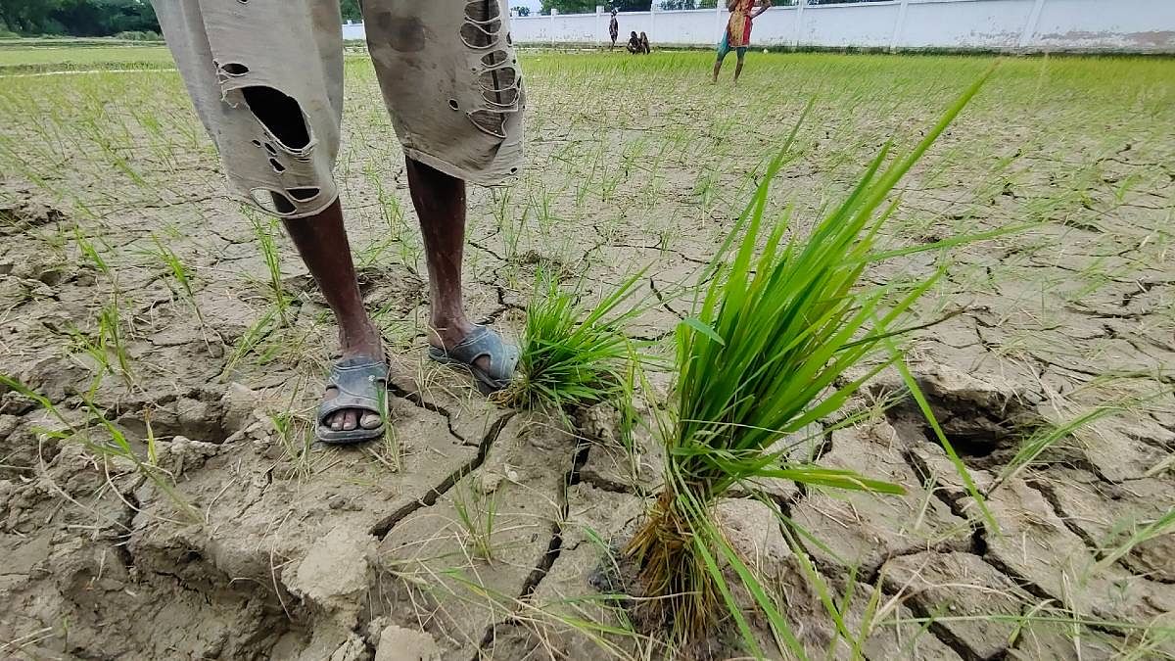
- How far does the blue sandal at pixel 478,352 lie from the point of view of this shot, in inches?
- I'd estimate 35 in.
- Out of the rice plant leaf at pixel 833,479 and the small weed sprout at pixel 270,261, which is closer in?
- The rice plant leaf is in front.
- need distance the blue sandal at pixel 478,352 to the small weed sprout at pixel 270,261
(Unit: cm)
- Approximately 37 cm.
